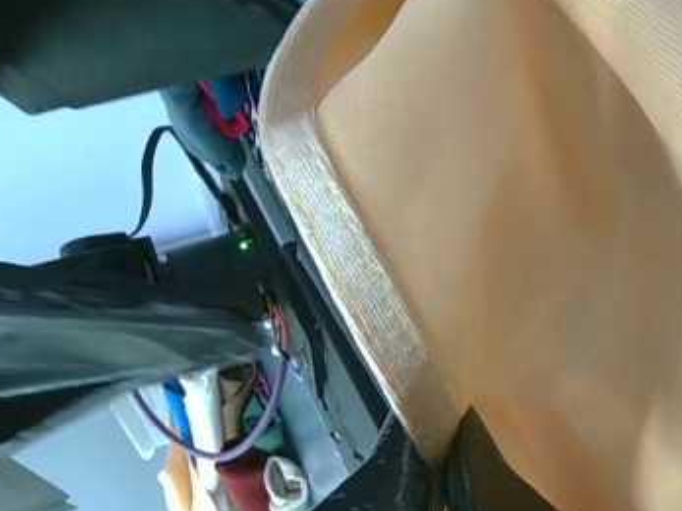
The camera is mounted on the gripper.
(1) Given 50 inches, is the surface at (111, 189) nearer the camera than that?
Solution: yes
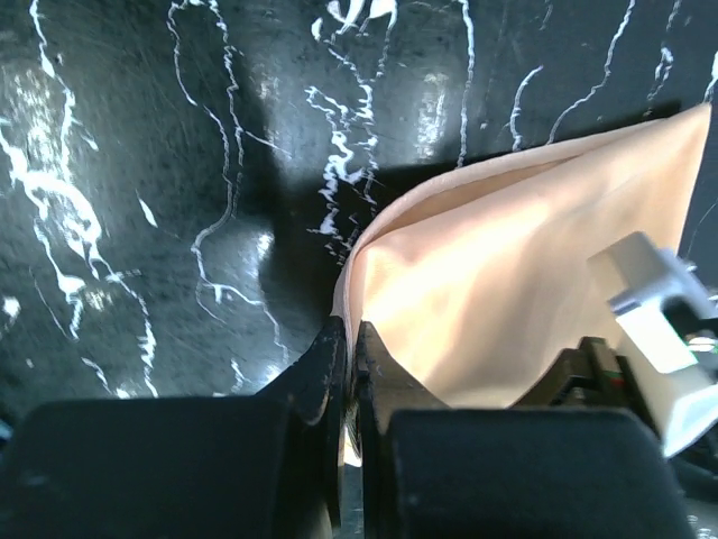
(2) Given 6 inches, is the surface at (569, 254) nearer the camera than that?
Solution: no
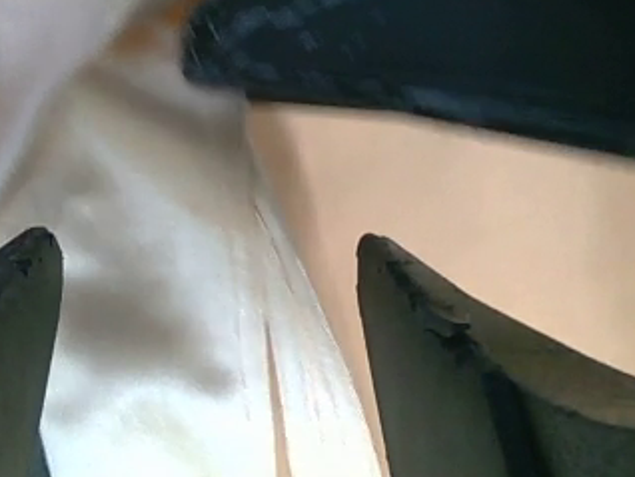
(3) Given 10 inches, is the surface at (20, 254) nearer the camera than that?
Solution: yes
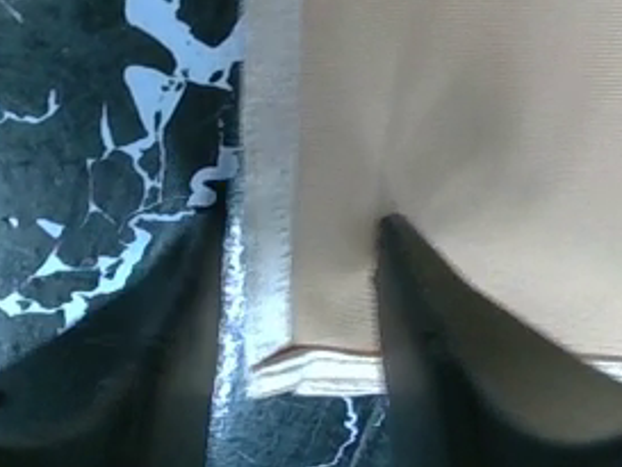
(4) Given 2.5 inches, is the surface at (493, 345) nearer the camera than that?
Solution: no
